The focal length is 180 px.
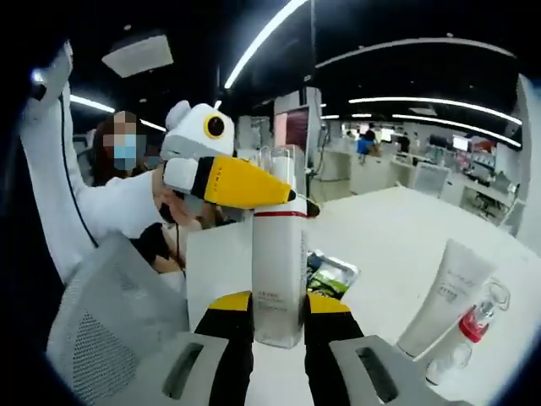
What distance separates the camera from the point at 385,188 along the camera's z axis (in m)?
2.249

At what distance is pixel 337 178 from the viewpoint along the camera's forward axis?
3.757 m

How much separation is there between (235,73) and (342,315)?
12.560 ft

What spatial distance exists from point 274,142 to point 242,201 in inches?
33.78

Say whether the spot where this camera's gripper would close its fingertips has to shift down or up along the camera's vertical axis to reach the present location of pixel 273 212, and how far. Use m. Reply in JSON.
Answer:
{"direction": "up", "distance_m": 0.055}

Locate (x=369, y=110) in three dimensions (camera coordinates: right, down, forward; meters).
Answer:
(2.606, -2.966, 4.178)

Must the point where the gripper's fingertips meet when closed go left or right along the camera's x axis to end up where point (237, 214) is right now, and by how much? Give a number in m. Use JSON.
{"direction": "left", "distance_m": 0.050}

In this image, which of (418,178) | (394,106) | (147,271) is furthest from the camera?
(394,106)

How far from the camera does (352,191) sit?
2.988 meters

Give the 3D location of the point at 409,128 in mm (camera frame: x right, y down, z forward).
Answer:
(3742, -2398, 3806)

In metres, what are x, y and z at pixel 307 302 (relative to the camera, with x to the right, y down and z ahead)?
(0.015, 0.052, 0.093)

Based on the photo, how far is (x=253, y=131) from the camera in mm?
4740

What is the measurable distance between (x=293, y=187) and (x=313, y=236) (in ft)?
1.316

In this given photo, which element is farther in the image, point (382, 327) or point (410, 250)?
point (410, 250)

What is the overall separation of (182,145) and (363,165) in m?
2.890

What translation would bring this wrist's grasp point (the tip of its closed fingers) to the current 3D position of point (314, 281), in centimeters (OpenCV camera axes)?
(5.3, 7.9, 19.2)

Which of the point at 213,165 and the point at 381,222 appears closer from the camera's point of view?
the point at 213,165

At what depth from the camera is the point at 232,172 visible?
8.8 centimetres

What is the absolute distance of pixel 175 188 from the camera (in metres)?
0.109

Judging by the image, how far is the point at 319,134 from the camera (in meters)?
4.073

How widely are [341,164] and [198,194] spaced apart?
3.880 meters

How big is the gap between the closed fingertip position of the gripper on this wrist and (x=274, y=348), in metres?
0.157

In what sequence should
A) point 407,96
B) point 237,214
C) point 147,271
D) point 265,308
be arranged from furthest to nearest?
point 407,96 > point 147,271 > point 237,214 > point 265,308

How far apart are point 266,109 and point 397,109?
12.849 feet

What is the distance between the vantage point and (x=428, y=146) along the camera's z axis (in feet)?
11.503

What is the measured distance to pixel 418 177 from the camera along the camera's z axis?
1284 millimetres

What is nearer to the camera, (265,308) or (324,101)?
(265,308)
